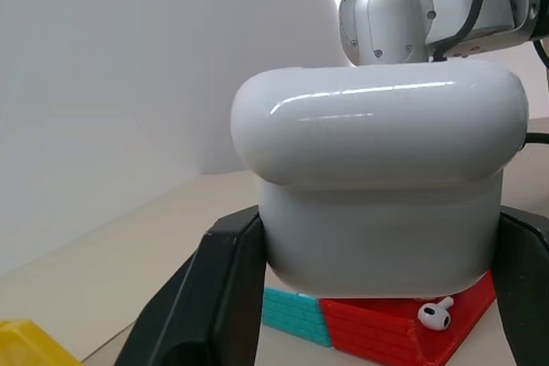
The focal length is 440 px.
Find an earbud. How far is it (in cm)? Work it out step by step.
Location: (434, 315)
Opposite edges: (420, 309), (448, 314)
Size in pixels = sqrt((448 - 420)**2 + (314 - 309)**2) = 28 px
True size ~ 1.6 cm
Depth = focal length * true size / size in pixels = 440 * 1.6 / 28 = 25.1 cm
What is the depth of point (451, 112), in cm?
7.1
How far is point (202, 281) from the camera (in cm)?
6.8
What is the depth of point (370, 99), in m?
0.073
